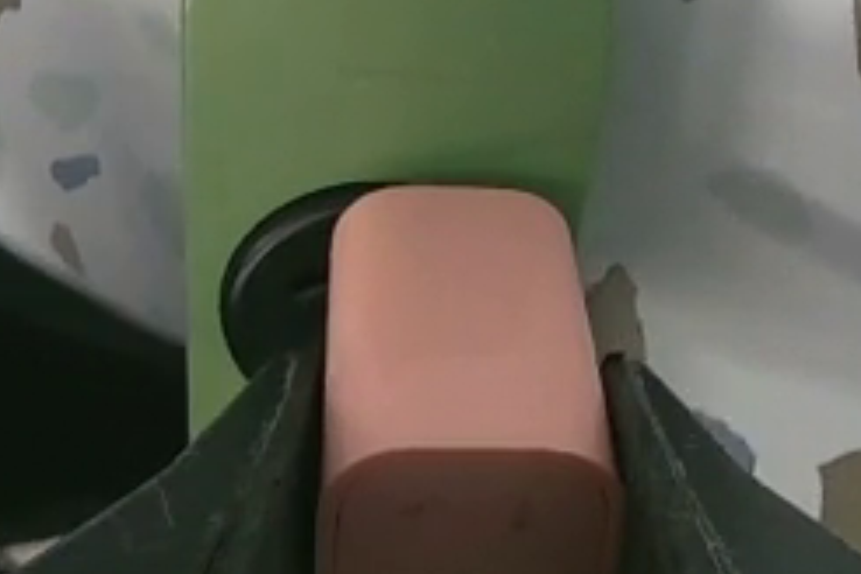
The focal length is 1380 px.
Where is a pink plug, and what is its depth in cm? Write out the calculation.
Pixel: (470, 495)
Edges: (327, 472), (614, 472)
Size in pixels = 614 - 327 = 287 px
Actual size ≈ 2.5 cm
Depth = focal length × actual size / size in pixels = 1380 × 2.5 / 287 = 12.0 cm
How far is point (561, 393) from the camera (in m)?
0.127
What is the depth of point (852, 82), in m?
0.154
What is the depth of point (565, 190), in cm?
15.6
